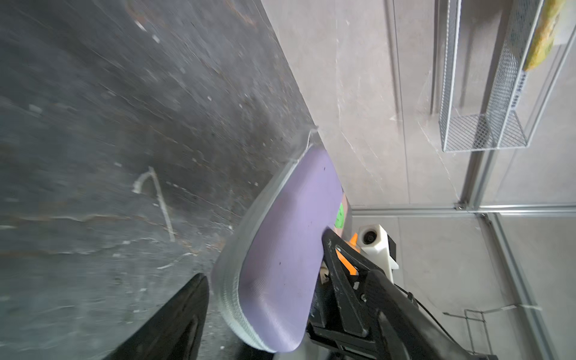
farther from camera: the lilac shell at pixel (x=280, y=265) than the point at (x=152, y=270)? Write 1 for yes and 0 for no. 0
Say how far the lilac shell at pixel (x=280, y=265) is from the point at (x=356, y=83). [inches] Approximately 18.6 inches
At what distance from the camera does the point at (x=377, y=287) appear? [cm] Approximately 7.9 centimetres
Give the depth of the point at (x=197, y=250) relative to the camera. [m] Approximately 0.218 metres
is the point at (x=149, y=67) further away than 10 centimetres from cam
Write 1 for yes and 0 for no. 1
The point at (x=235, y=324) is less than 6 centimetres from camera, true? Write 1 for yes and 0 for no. 0
